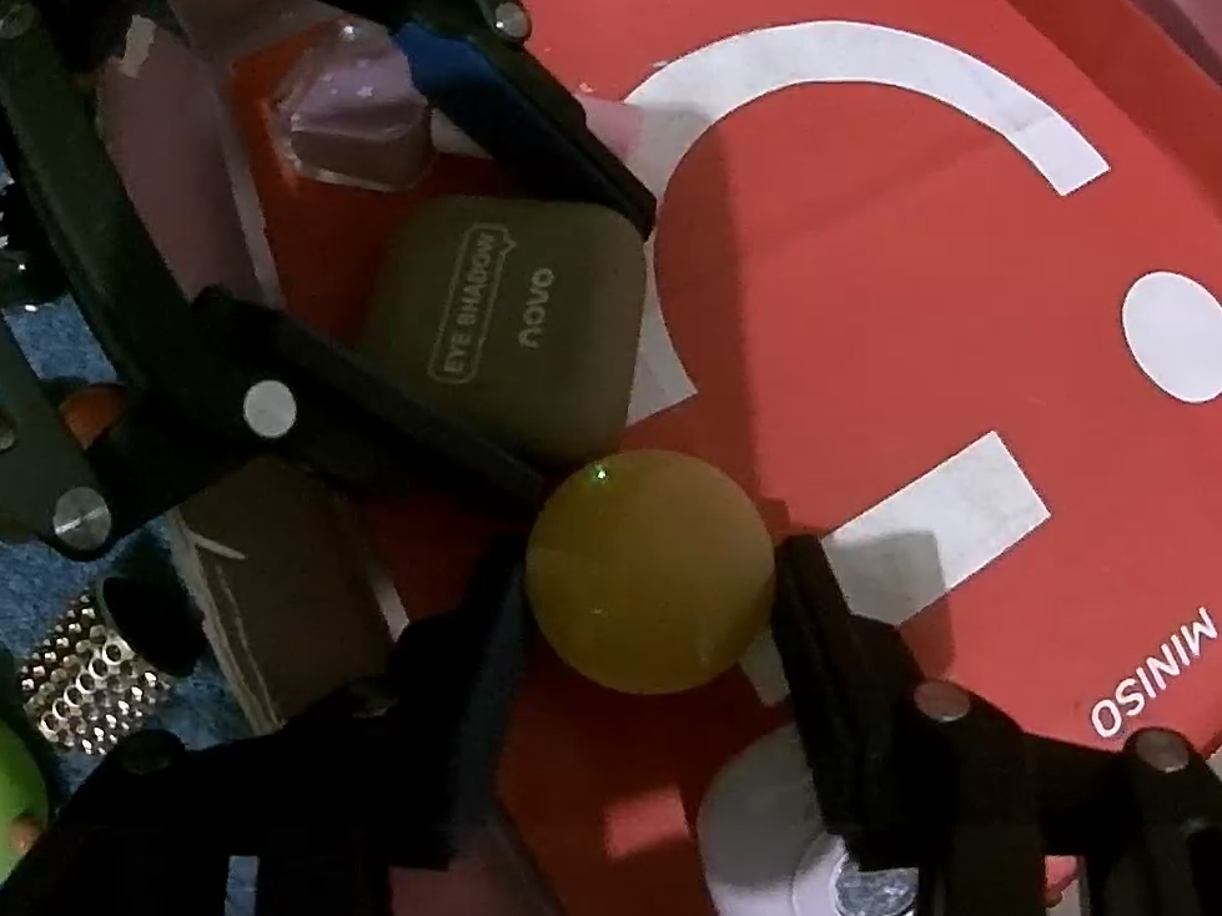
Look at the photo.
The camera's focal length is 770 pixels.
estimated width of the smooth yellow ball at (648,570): 0.037 m
